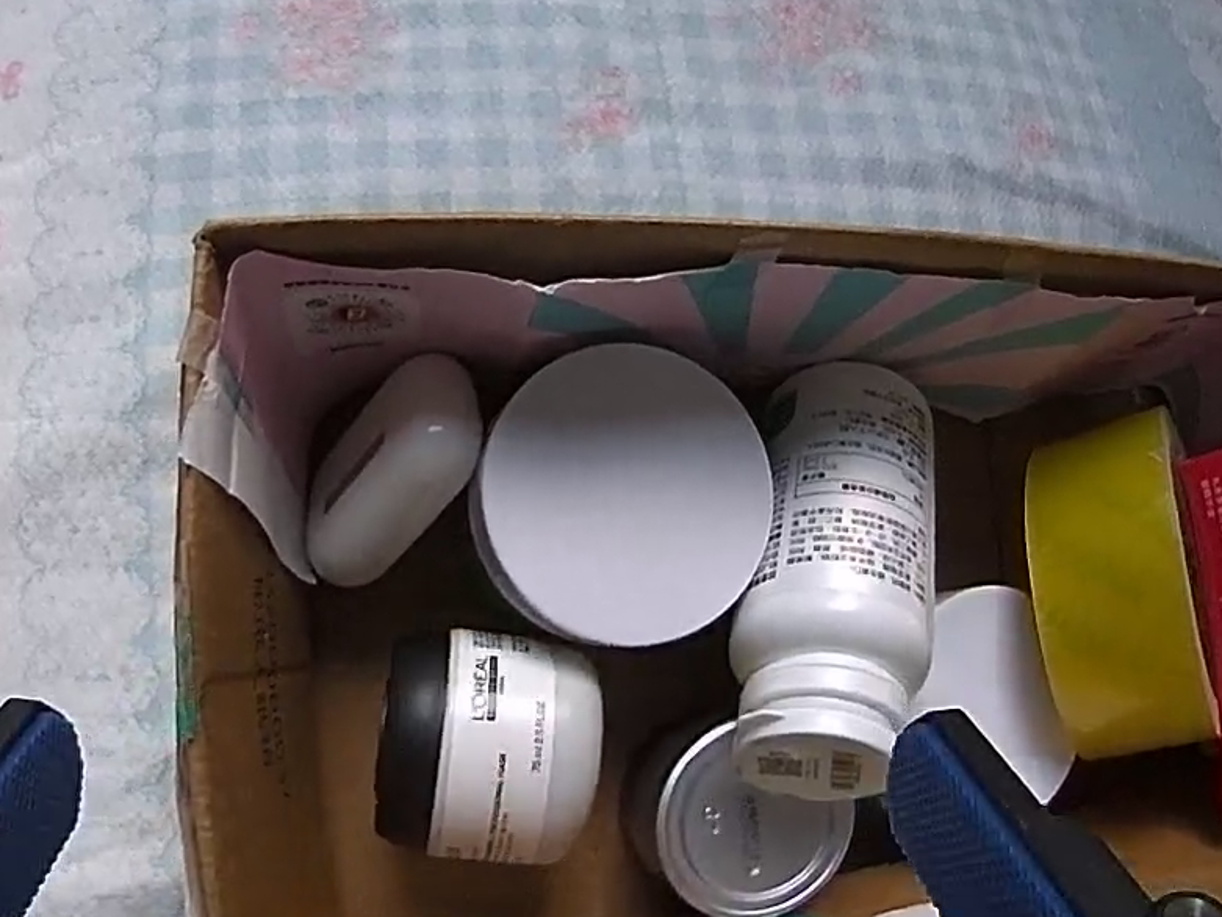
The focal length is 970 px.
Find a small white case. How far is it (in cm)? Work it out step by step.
Position in the image: (395, 484)
Edge pixels: (315, 573), (469, 376)
Size in the image = √((469 − 315)² + (573 − 376)²) = 250 px
Real size ≈ 6.0 cm
Distance = focal length × real size ÷ size in the image = 970 × 6.0 ÷ 250 = 23.3 cm
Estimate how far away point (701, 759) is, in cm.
22.0
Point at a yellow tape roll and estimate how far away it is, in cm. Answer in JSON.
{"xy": [1106, 578], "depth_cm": 20.2}
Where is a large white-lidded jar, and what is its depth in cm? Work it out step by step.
Position in the image: (623, 492)
Edge pixels: (590, 646), (653, 346)
Size in the image = √((653 − 590)² + (646 − 346)²) = 307 px
Real size ≈ 7.0 cm
Distance = focal length × real size ÷ size in the image = 970 × 7.0 ÷ 307 = 22.1 cm
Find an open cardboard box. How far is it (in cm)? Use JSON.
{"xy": [255, 891], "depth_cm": 16.7}
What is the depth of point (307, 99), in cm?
28.8
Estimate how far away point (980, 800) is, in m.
0.09
